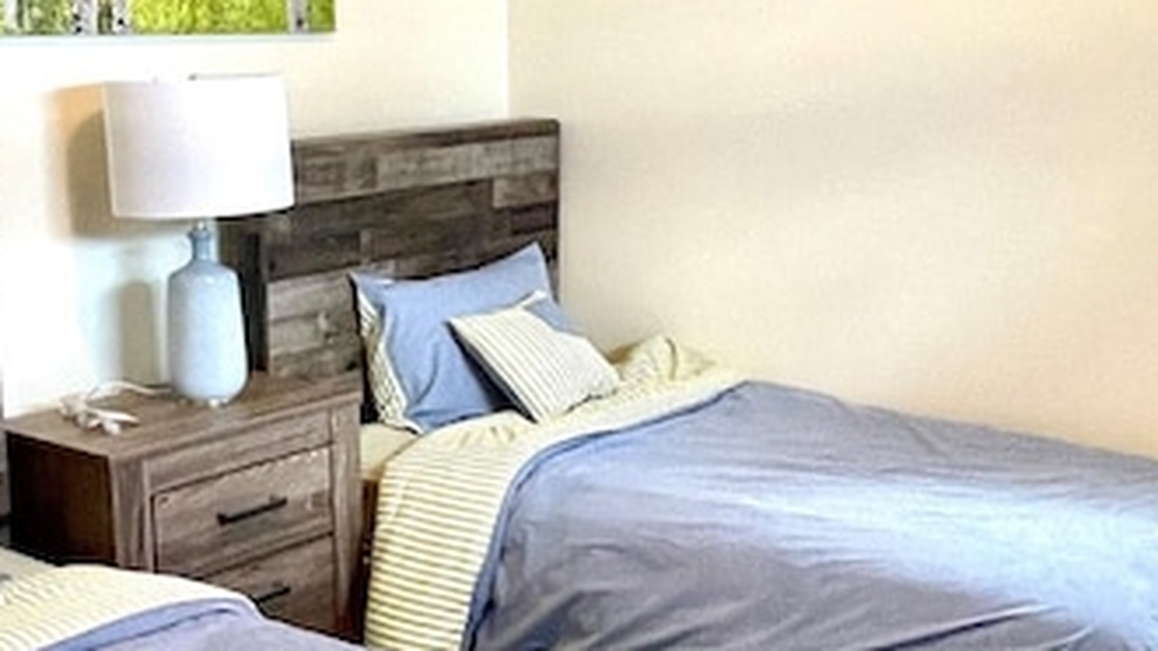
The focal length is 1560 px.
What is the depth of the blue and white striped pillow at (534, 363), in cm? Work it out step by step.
Edge pixels: (449, 320), (619, 385)
Real size ≈ 39.5 cm
Apparent size = √((619 − 449)² + (385 − 320)²) = 182 px
Distance = focal length × real size ÷ apparent size = 1560 × 39.5 ÷ 182 = 338.6 cm
